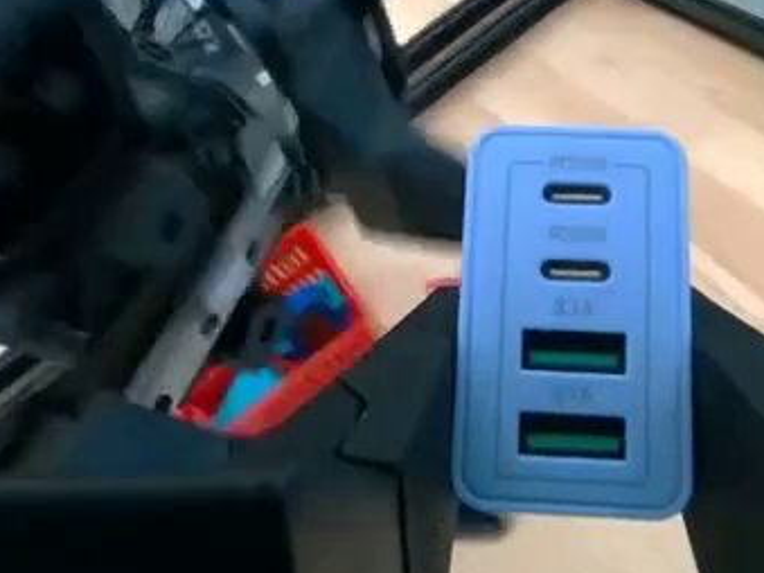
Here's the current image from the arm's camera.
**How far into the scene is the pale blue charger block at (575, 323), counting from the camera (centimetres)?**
8.5 centimetres.

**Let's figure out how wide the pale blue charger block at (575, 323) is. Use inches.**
1.1 inches.

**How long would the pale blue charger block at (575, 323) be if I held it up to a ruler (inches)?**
1.8 inches.

